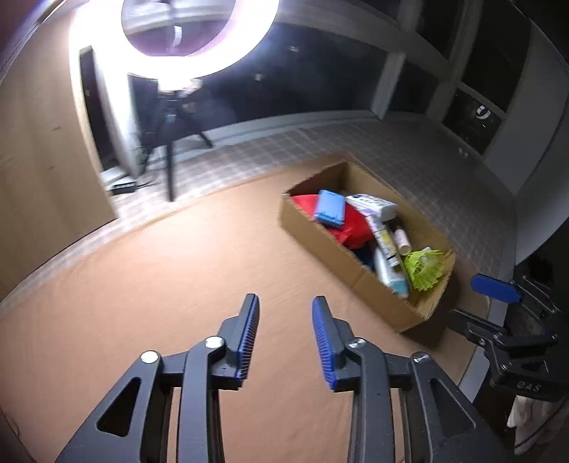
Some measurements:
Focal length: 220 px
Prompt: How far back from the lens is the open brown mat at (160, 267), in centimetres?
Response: 27.6

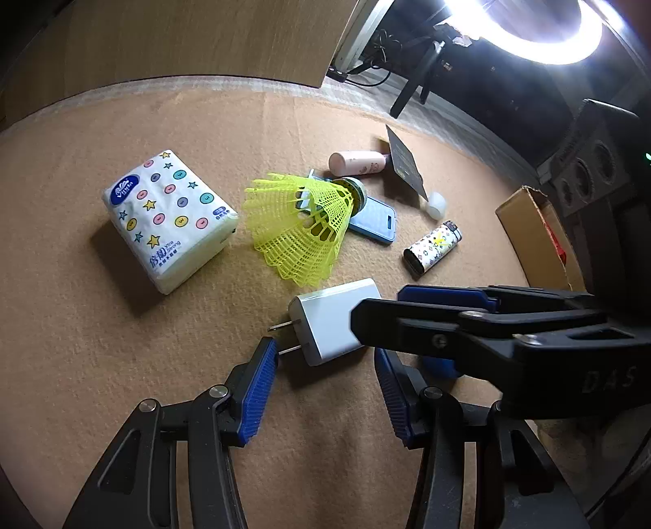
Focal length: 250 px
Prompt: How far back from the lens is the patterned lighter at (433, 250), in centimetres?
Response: 18.8

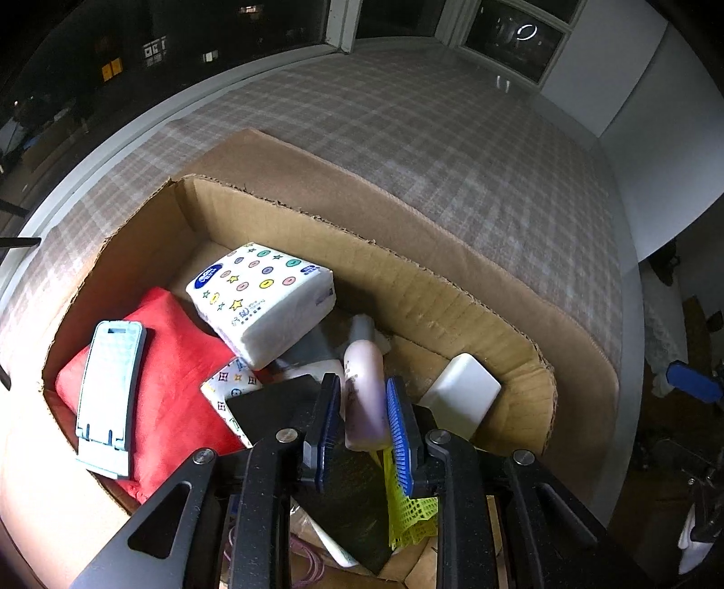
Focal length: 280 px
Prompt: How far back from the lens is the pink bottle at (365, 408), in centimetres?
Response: 11.5

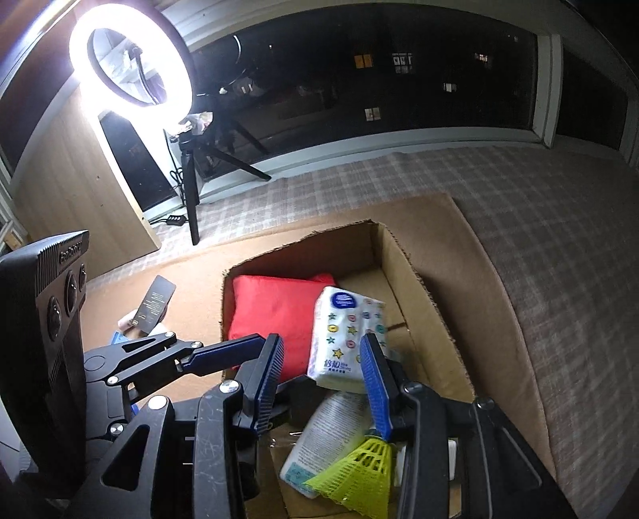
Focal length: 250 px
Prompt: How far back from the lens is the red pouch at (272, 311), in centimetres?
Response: 20.7

